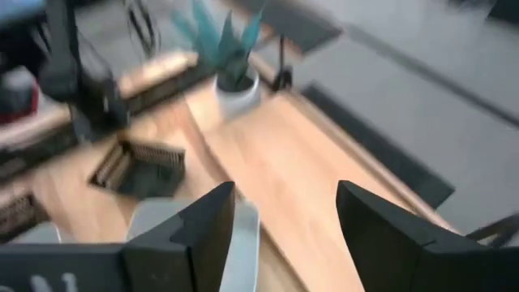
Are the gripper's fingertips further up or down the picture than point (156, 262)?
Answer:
Up.
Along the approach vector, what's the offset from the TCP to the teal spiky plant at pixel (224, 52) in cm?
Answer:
41.8cm.
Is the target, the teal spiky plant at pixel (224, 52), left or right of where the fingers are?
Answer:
Left.
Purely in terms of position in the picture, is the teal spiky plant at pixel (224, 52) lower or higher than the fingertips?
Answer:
Higher.
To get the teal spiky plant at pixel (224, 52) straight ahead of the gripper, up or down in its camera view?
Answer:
Up.
